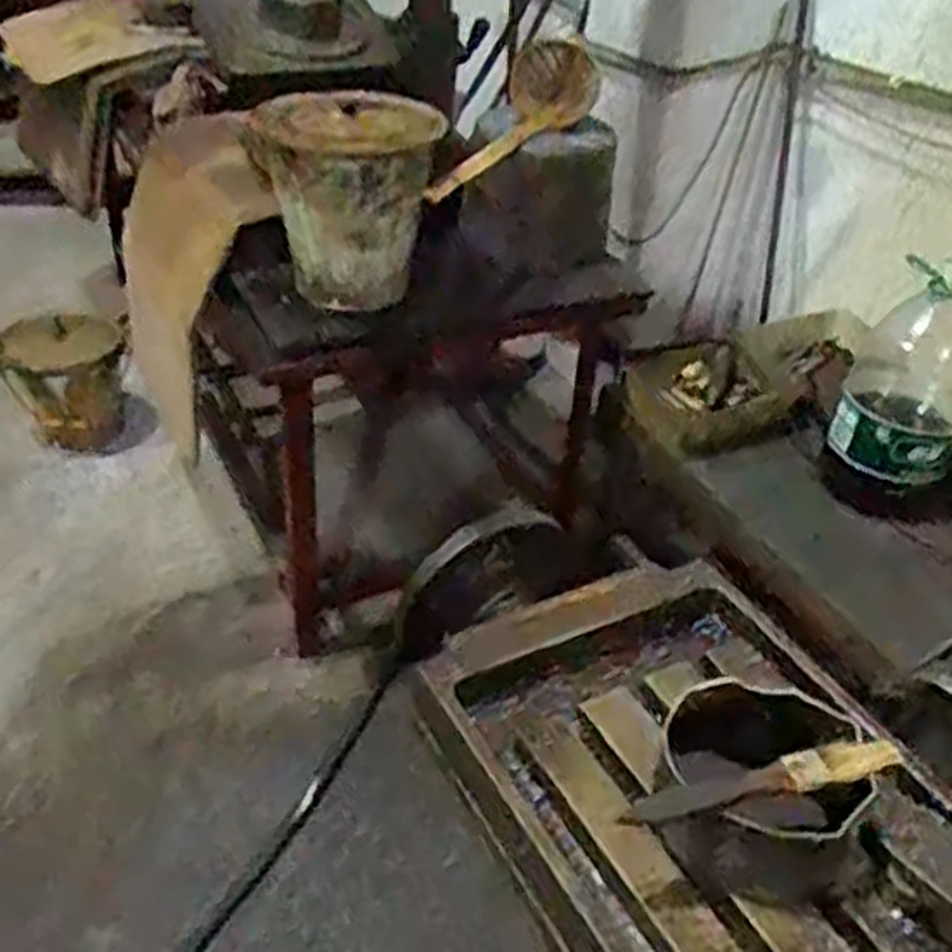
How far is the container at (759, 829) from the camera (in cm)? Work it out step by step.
Edge pixels: (766, 688), (766, 904)
True size parallel to the image plane: about 11.7 cm
Size in the image = 904 - 688 = 216 px
Focal length: about 1010 px
Depth = focal length * true size / size in the image = 1010 * 11.7 / 216 = 54.7 cm
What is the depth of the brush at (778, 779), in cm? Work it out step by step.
Edge pixels: (619, 816), (901, 755)
True size parallel to the image plane: about 14.8 cm
Size in the image = sqrt((901 - 619)^2 + (816 - 755)^2) = 289 px
Depth = focal length * true size / size in the image = 1010 * 14.8 / 289 = 51.7 cm
